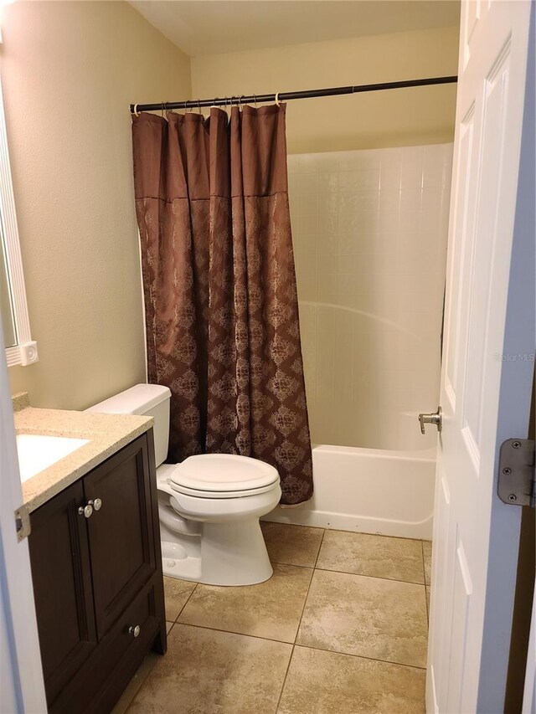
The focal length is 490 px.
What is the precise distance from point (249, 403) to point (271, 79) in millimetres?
1831

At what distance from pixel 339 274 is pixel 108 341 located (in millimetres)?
1469

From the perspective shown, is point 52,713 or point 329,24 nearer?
point 52,713

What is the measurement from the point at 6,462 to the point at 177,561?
165 centimetres

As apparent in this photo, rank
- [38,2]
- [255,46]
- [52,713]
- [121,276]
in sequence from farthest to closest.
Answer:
[255,46], [121,276], [38,2], [52,713]

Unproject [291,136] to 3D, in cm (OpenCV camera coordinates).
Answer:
(14, -129, 285)

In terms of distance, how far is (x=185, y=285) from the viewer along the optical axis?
2232 millimetres

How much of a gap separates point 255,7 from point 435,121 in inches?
43.1

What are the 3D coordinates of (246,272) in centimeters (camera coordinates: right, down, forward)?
(-10, -38, 218)

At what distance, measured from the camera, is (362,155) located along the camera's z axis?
274 cm

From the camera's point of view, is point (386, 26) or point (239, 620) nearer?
point (239, 620)

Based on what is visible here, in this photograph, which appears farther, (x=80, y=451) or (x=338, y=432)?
(x=338, y=432)

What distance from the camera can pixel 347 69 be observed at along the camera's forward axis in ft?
8.68

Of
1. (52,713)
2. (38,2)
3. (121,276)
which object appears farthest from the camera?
(121,276)

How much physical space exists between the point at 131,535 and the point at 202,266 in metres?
1.26

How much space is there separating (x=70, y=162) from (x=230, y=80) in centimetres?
139

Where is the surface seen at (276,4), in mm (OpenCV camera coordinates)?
(40, -1605, 2223)

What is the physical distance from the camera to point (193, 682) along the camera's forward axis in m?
1.57

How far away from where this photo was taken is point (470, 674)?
799 mm

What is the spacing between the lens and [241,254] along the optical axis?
2.16 meters

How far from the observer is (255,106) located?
2303 millimetres

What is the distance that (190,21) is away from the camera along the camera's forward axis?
2340mm

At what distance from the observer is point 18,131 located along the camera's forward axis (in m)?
1.58
